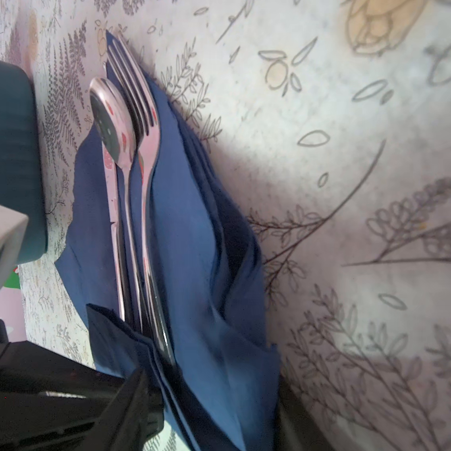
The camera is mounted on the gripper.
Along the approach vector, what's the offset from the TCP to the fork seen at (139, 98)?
Roughly 0.081 m
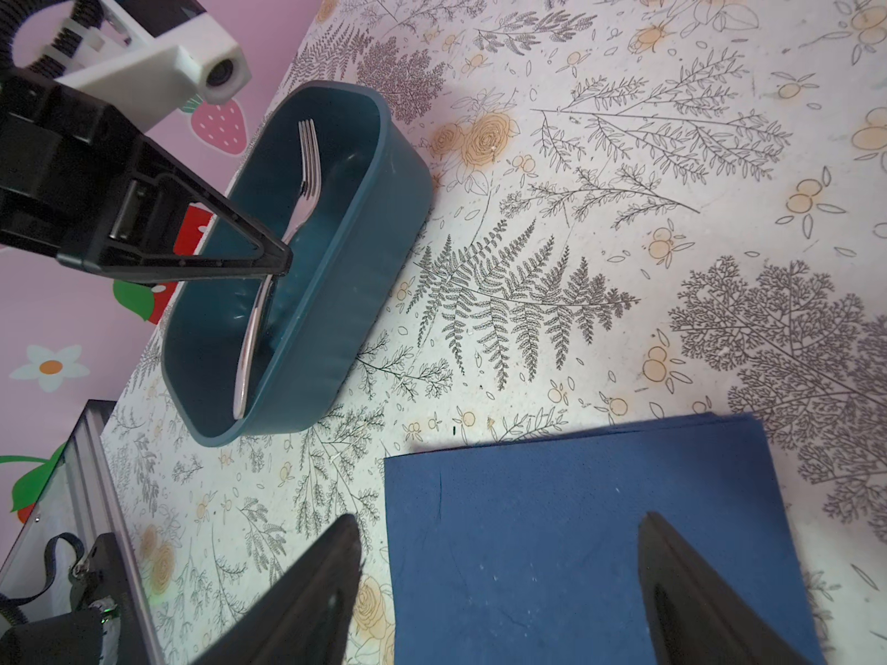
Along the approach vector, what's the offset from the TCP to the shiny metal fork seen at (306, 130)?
Roughly 0.294 m
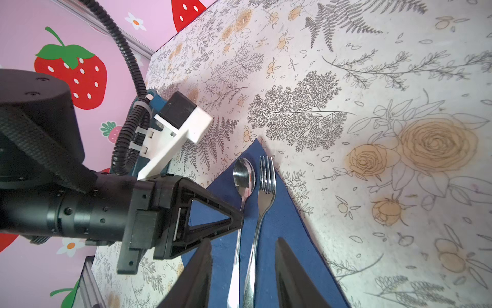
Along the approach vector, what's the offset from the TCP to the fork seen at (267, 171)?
Roughly 0.107 m
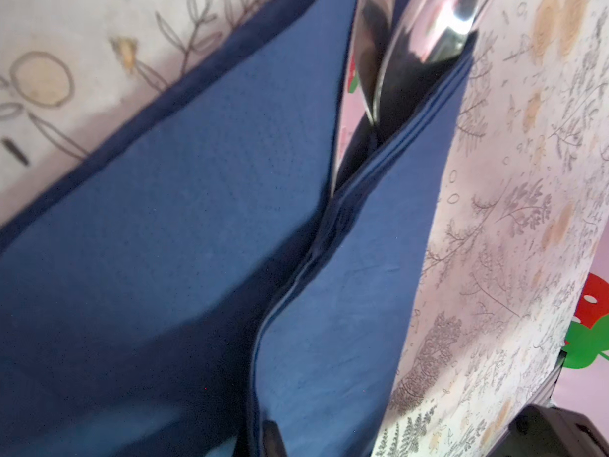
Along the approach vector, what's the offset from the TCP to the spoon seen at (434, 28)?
Roughly 0.048 m
